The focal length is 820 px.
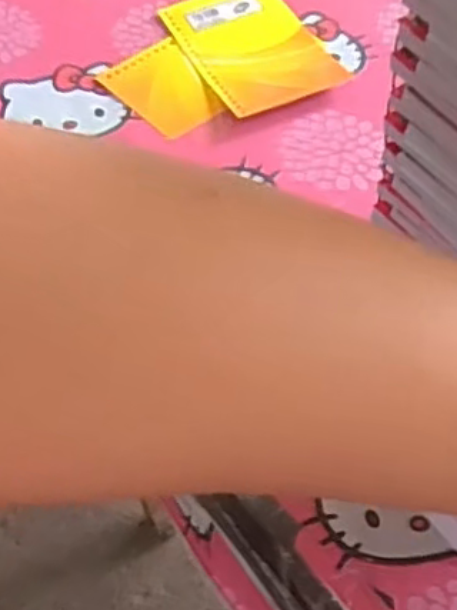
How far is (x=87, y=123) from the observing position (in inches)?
20.15

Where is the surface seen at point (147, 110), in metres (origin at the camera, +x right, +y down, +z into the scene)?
(-0.050, -0.119, 0.520)

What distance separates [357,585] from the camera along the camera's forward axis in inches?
13.02

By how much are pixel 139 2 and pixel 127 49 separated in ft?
0.172

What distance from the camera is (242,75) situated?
0.529 metres

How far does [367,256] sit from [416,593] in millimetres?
224

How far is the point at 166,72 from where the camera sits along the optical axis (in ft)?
1.767

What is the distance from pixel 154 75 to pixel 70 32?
0.076 m

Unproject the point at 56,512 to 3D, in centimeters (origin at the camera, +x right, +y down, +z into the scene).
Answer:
(-27.7, 33.3, 128.2)

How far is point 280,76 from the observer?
52.7 cm

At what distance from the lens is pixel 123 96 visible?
52.8 cm

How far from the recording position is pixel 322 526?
347 millimetres

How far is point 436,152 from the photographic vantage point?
0.242m

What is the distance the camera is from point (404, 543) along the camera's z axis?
34.3cm

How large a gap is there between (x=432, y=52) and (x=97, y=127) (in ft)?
1.040

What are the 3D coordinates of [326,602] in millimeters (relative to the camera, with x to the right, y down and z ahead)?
(40, 122, 327)
